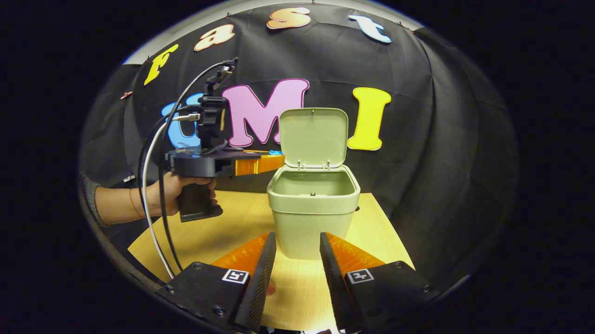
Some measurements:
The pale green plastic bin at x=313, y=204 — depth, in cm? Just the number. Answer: 26.8
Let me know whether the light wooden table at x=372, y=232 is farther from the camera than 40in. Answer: No.
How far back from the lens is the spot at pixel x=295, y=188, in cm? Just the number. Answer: 50.4
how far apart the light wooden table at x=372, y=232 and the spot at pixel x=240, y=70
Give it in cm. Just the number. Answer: 87.4
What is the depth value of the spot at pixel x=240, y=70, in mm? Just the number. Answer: 420
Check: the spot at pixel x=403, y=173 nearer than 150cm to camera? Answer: Yes.
